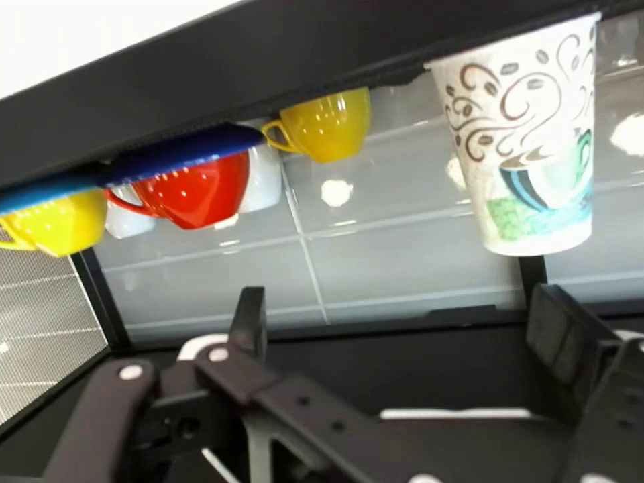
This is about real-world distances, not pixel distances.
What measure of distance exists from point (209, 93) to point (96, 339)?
2.252ft

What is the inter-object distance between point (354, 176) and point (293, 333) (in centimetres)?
21.6

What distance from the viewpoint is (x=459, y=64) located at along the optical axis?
245 millimetres

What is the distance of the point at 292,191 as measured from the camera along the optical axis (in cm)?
62.0

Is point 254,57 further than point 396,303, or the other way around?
point 396,303

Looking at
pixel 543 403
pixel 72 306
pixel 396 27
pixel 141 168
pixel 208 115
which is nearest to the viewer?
pixel 396 27

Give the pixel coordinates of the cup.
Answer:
[519,141]

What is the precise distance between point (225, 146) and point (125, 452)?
0.261 m

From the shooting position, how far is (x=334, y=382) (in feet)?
1.679

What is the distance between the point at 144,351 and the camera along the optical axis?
2.390 feet

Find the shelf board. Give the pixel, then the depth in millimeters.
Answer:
(143,94), 272 millimeters

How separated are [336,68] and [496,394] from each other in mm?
335

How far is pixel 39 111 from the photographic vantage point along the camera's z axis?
30.4cm

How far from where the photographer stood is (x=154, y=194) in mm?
384

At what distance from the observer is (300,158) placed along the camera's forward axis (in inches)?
23.77

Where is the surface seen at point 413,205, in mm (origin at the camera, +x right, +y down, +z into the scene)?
(107, -42, 580)

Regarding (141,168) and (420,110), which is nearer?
(141,168)

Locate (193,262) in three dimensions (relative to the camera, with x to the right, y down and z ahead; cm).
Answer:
(-18.4, 3.0, 70.0)

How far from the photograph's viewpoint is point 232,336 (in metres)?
0.124
